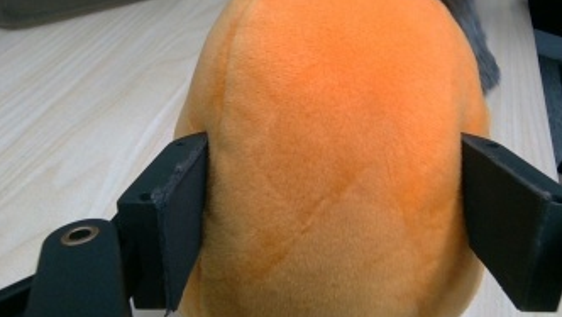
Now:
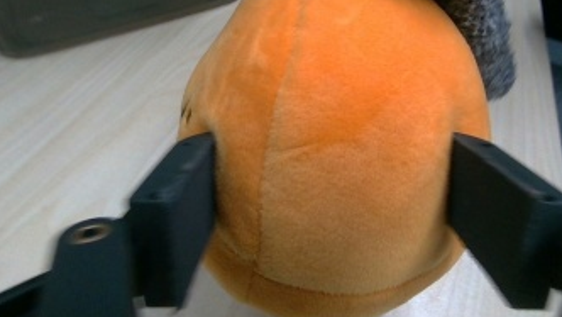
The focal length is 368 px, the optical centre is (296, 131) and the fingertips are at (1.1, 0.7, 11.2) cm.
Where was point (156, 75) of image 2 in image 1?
[154, 45]
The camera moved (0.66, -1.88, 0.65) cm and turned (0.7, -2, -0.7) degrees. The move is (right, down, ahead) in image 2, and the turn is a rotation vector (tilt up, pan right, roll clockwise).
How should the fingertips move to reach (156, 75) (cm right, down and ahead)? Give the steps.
Same point in image 1: (154, 45)
Lens distortion: small
Without the rotation = (154, 45) rotated by (-0.7, 2, 0.7) degrees = (170, 49)
Shift in y = 49 - 75 = -26 px
Pixels from centre = 49 - 131 = -82 px
Depth = (focal length · move down - pixels from centre · move ahead) / shift = (368 · (-1.88) - (-82) · 0.65) / (-26) = (-691.84 - (-53.3)) / (-26) = -638.54 / (-26) = 24.6 cm
Right of the camera = (x - centre x) · depth / focal length = (156 - 296) · 24.6 / 368 = -9.4 cm
Down from the camera = (y - centre y) · depth / focal length = (75 - 131) · 24.6 / 368 = -3.7 cm
Offset = (right, down, depth) - fingertips = (-9.4, -3.7, 24.6) - (1.1, 0.7, 11.2) = (-10.5, -4.4, 13.4) cm
Would closing now pinch that exact spot? no
